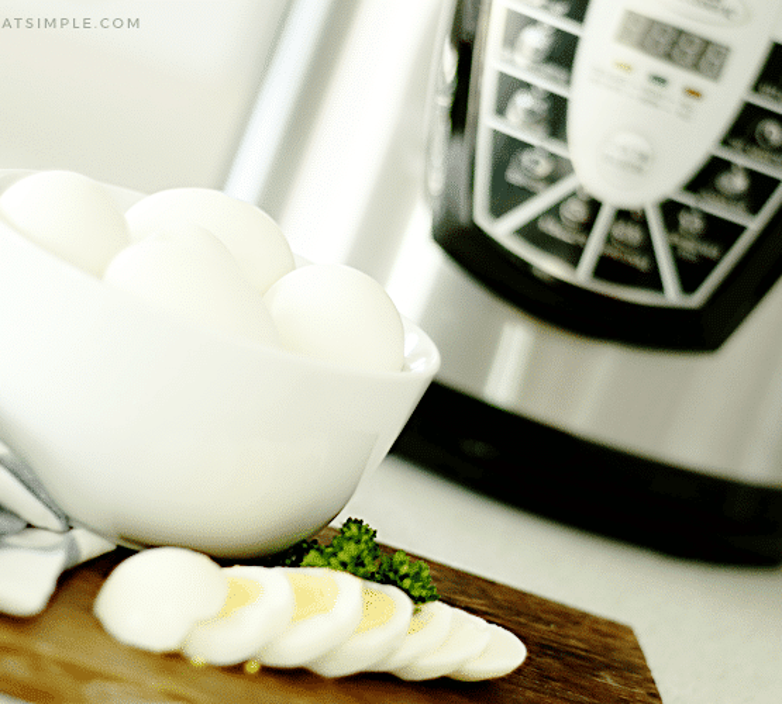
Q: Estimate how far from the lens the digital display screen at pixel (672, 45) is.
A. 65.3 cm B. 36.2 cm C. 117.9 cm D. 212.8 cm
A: A. 65.3 cm
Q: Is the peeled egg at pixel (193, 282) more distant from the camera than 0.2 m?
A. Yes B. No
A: A. Yes
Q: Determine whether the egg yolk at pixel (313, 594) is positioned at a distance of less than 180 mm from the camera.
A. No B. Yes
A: A. No
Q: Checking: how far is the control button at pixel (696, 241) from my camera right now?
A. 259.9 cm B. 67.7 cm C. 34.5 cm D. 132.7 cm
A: B. 67.7 cm
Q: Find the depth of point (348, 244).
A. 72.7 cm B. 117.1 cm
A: A. 72.7 cm
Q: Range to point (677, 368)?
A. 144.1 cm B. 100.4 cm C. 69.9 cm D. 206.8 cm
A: C. 69.9 cm
